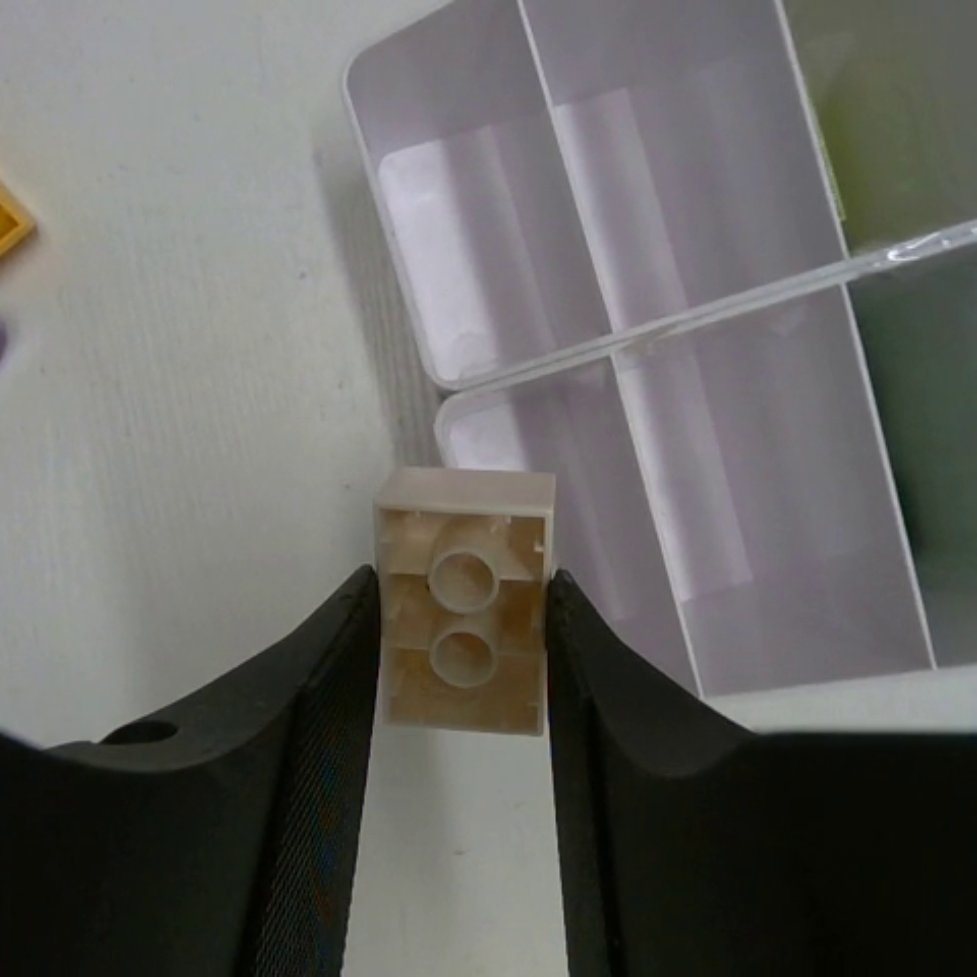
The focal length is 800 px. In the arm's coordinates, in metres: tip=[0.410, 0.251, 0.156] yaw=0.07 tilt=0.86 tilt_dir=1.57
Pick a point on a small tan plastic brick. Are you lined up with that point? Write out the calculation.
Small tan plastic brick: pixel (465, 538)
Where the gripper would land if lowered vertically: (465, 589)
Error right in the image ≈ 0.000 m
Error up in the image ≈ 0.010 m
Image right, in the arm's axes = (cos(yaw), sin(yaw)) = (cos(0.07), sin(0.07)) = (0.998, 0.070)
Image up, in the arm's axes = (-sin(yaw), cos(yaw)) = (-0.070, 0.998)
Move = error right × image right + error up × image up = 0.000 × (0.998, 0.070) + 0.010 × (-0.070, 0.998) = (-0.001, 0.010) m
Target = tip + move = (0.410, 0.251) + (-0.001, 0.010) = (0.409, 0.261) m
Length of the move = √((-0.001)² + 0.010²) = 0.010 m
Lined up (within 0.02 m)? 0.010 < 0.02, so yes
